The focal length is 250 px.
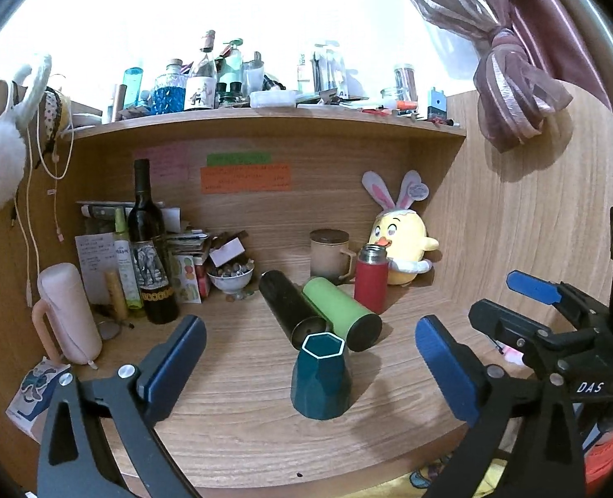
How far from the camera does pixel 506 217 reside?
0.337 metres

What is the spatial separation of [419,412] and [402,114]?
455 mm

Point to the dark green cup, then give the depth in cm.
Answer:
(321, 381), 23.2 cm

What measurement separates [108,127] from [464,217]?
66.8 cm

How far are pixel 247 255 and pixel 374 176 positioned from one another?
0.368 m

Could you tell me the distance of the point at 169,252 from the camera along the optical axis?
0.445 meters

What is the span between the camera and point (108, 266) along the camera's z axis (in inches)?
14.90

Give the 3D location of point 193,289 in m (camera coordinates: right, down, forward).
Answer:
(-0.232, 0.083, 0.483)

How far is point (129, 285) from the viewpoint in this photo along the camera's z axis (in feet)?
1.299

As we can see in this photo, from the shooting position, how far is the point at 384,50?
0.534m

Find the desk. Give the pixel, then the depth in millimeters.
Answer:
(245, 412), 249 millimeters

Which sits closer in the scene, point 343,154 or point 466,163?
point 466,163

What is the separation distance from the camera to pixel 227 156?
530 millimetres

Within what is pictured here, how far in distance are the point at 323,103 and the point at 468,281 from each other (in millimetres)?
437

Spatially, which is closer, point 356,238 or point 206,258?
point 206,258

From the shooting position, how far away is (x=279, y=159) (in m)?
0.559

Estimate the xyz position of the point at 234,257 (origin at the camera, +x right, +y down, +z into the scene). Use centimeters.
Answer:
(-15.8, 1.9, 53.8)

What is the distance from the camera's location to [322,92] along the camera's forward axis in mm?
318
